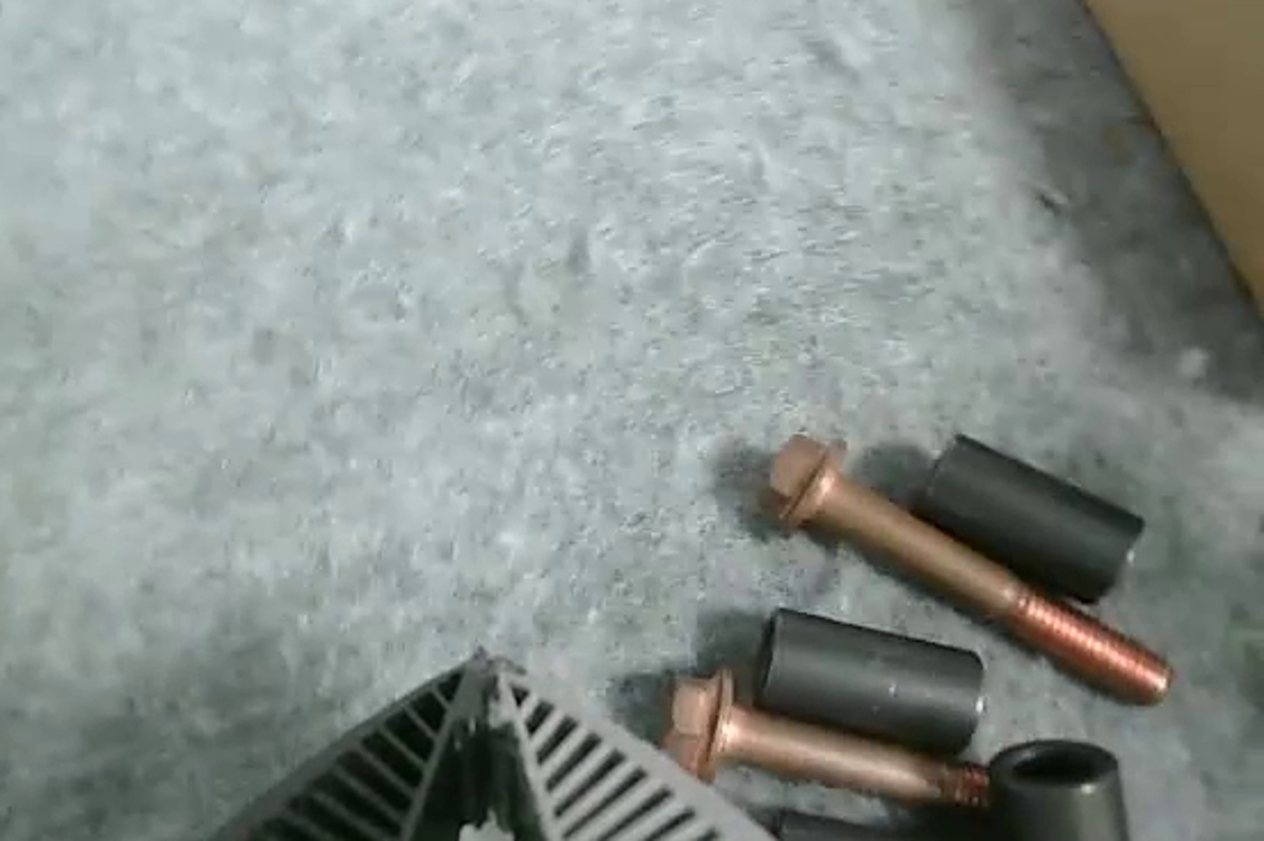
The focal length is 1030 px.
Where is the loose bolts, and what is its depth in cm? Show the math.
Location: (956, 567)
Edge pixels: (774, 466), (1168, 673)
Apparent size = √((1168 − 774)² + (673 − 466)²) = 445 px
Physical size ≈ 7.2 cm
Distance from the camera = focal length × physical size / apparent size = 1030 × 7.2 / 445 = 16.7 cm
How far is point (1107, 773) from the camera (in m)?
0.15
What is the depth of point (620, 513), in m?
0.20
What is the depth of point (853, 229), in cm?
21.5
